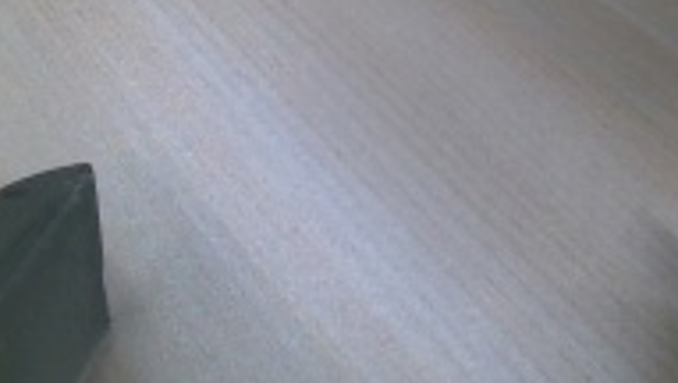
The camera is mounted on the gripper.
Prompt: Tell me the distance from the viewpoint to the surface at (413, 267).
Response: Depth: 4.2 in.

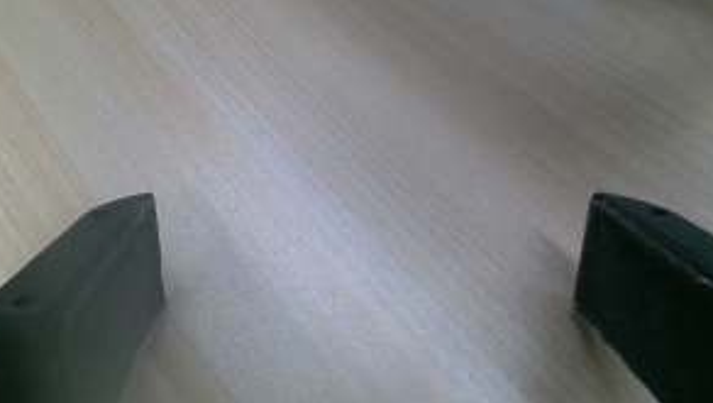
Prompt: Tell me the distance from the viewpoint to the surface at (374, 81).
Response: Depth: 5.0 in.

